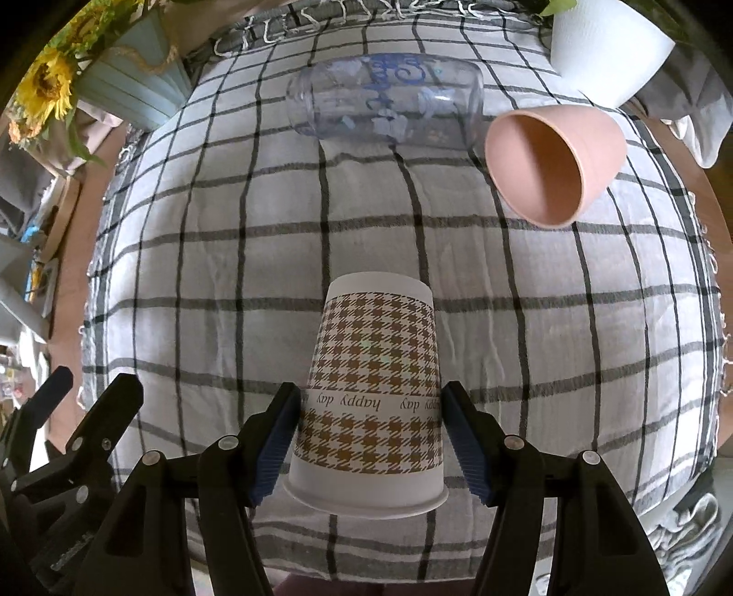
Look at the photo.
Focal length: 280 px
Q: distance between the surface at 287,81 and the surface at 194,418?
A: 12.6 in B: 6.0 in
A
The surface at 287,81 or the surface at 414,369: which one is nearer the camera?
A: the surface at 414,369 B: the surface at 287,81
A
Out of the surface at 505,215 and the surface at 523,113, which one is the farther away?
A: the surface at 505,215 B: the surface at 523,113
A
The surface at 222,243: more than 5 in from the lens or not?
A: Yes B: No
A
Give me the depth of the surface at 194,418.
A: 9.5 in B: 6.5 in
B
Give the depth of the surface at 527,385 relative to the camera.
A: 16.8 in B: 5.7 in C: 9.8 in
B
